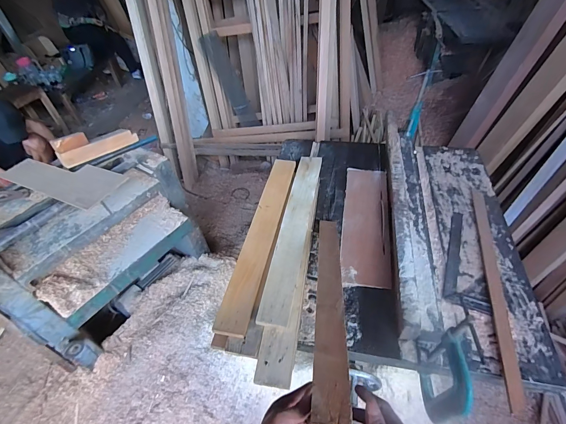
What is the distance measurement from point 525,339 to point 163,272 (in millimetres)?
1412

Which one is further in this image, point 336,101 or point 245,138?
point 245,138

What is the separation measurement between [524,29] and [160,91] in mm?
2104

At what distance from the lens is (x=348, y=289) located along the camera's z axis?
0.778 meters

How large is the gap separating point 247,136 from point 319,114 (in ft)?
2.416

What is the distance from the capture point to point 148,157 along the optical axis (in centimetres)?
115.3

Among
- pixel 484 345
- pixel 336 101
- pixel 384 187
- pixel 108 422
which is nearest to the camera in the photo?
pixel 484 345

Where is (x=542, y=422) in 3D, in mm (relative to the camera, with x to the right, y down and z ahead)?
(945, 769, 1126)

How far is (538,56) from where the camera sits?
1554 mm

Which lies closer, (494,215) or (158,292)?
(494,215)

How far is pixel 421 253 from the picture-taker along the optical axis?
777 mm

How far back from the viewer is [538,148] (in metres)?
1.534

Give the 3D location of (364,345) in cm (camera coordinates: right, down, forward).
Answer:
(18.0, 29.6, 68.6)

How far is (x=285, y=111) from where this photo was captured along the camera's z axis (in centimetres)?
224.4

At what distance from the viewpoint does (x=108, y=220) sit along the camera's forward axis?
1.072 metres

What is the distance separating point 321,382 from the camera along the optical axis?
0.413m

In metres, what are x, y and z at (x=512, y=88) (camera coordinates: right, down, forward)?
(1.247, -0.671, 1.678)

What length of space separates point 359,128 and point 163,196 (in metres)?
1.632

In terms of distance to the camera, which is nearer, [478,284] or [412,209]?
[478,284]

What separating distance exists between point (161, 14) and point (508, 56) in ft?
6.178

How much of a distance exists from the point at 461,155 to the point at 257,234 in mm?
829

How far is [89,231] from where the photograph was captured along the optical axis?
1.032 meters

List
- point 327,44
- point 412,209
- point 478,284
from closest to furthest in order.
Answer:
point 478,284 → point 412,209 → point 327,44
